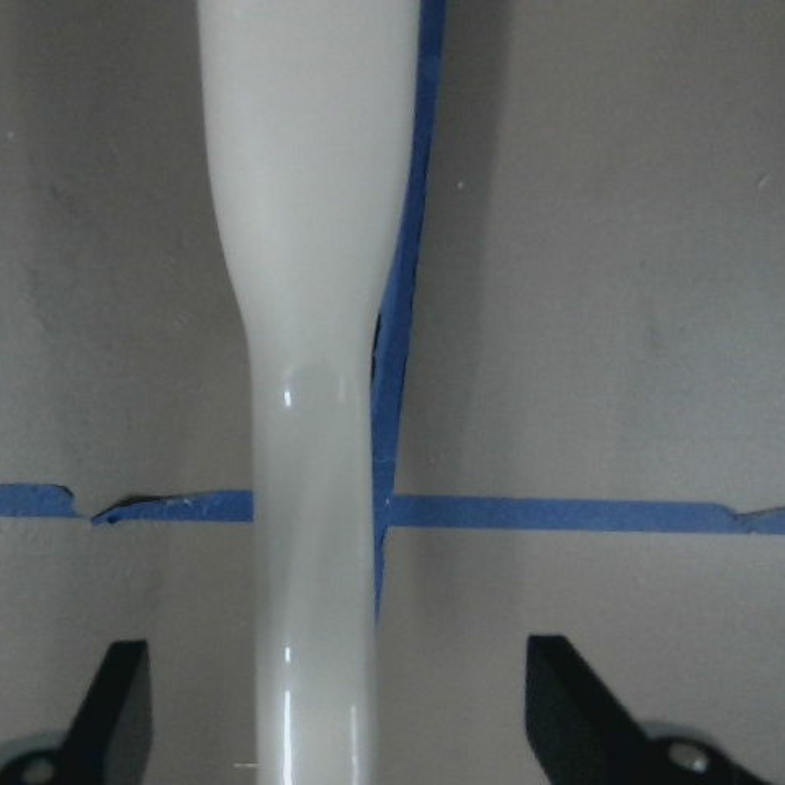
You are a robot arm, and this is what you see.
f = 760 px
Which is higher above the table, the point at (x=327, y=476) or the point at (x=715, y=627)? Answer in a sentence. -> The point at (x=327, y=476) is higher.
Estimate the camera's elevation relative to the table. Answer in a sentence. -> The camera is at 7.6 inches.
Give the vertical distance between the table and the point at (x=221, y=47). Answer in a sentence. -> Its height is 2.0 inches.
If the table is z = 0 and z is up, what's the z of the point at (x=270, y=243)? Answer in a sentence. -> Its height is 2.1 inches.
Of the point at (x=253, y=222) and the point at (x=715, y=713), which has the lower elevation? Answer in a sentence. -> The point at (x=715, y=713) is lower.
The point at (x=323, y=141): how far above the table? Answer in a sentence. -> Its height is 2.2 inches.
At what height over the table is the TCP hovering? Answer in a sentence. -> I'd estimate 2.3 inches.
